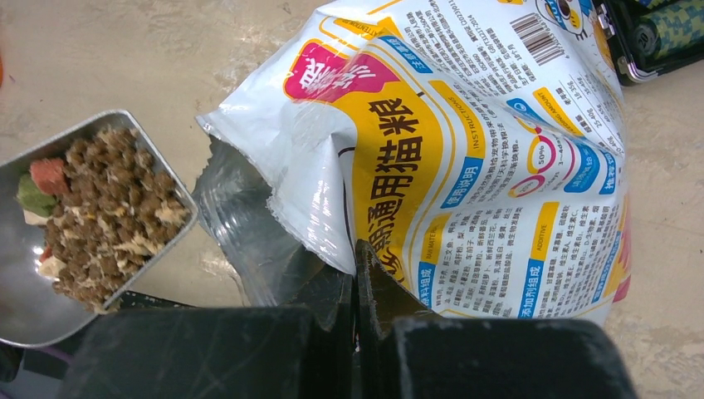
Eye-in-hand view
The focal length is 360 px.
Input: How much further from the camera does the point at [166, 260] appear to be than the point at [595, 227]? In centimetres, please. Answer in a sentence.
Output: The distance from the camera to the point at [166, 260] minus the distance to the point at [595, 227] comes out to 23.0 centimeters.
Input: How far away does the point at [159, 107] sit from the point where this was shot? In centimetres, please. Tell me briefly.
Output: The point at [159, 107] is at a depth of 41.7 centimeters.
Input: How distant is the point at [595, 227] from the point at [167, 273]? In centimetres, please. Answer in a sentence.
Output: Taking depth into account, the point at [167, 273] and the point at [595, 227] are 42.9 centimeters apart.
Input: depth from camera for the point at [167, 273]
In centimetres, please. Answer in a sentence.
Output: The image puts the point at [167, 273] at a depth of 42.4 centimeters.
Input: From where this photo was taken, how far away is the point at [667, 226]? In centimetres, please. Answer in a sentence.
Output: Seen from the camera, the point at [667, 226] lies at a depth of 33.4 centimeters.
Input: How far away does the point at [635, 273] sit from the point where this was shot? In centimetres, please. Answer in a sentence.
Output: The distance between the lens and the point at [635, 273] is 34.0 centimeters.
